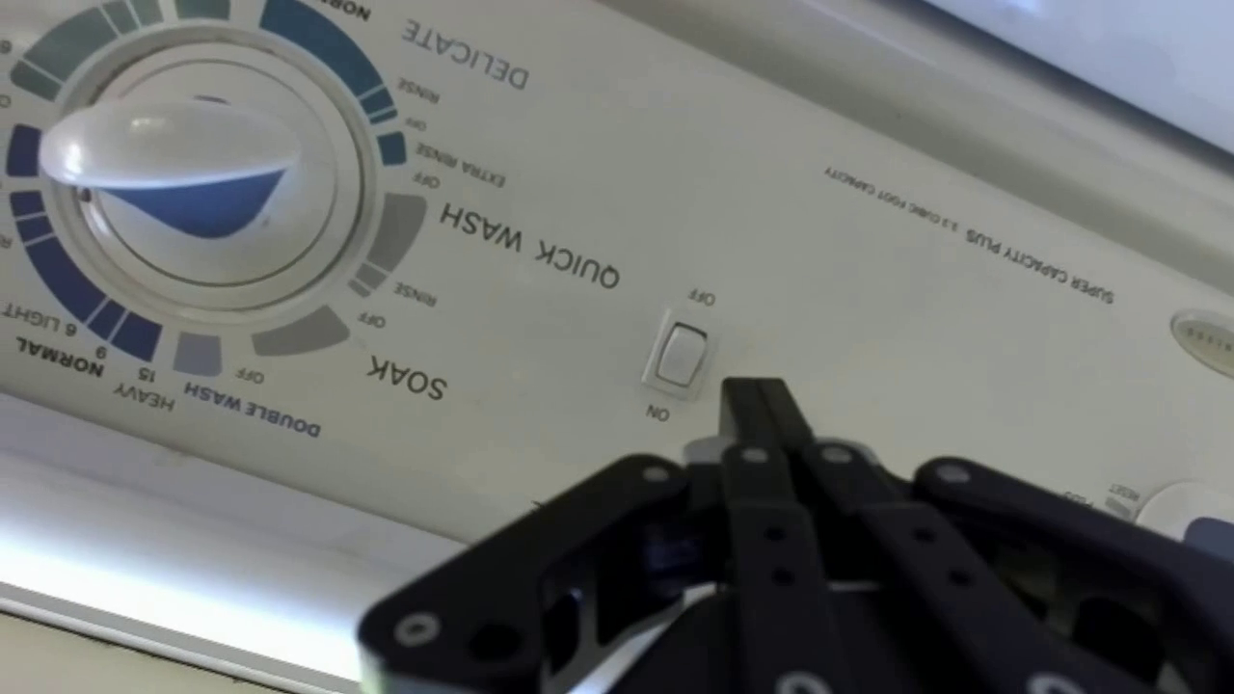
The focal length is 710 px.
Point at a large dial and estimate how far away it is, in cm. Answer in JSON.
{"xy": [207, 173], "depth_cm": 14.1}
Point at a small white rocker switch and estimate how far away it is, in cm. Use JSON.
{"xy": [681, 355], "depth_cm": 18.7}
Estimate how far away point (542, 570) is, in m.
0.096
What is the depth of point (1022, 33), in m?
0.198
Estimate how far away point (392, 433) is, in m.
0.178
